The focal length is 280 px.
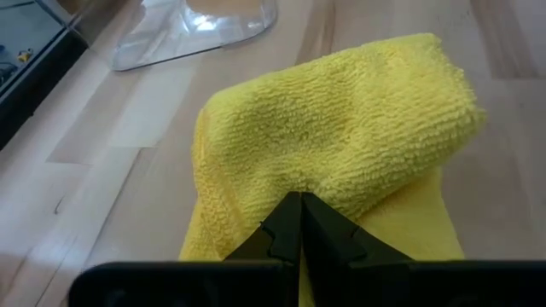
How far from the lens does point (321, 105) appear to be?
0.337 ft

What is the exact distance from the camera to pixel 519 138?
0.374 ft

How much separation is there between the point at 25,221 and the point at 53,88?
13.2cm

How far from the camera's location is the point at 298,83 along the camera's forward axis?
106 mm

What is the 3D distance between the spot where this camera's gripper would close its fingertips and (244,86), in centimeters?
5.3

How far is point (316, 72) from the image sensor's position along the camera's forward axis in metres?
0.107

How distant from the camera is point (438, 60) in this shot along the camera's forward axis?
0.096 meters

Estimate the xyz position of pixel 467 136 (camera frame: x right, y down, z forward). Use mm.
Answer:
(60, -6, 85)

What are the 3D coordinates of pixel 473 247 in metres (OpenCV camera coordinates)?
(0.071, 0.033, 0.097)

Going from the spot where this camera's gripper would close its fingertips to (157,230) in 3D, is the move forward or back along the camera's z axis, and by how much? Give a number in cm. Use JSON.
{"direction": "forward", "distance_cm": 2.4}

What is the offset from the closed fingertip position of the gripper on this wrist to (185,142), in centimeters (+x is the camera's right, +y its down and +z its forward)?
(-6.2, -2.7, 5.1)

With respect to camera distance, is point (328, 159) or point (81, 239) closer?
point (328, 159)

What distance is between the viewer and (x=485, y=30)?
0.150 metres

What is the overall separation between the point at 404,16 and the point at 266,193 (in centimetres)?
15.0

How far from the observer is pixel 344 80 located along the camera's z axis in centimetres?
10.3

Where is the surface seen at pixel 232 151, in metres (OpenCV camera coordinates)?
(-0.016, -0.002, 0.106)

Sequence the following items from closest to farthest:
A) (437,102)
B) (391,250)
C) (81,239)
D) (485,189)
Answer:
(391,250) → (437,102) → (485,189) → (81,239)

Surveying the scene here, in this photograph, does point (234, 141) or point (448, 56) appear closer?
point (234, 141)

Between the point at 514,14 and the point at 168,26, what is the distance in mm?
248

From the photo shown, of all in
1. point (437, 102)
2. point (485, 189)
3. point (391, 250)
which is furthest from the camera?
point (485, 189)

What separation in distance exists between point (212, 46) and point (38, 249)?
16.6cm

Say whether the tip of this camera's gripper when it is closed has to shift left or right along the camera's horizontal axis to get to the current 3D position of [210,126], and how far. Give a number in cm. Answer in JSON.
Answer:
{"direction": "left", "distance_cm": 3.6}

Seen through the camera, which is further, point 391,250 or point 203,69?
point 203,69

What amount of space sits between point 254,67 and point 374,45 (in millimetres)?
93

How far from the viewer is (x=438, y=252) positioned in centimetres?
8.9

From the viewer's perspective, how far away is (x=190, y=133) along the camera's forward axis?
0.164 metres

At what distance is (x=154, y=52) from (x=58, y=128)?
0.092 m
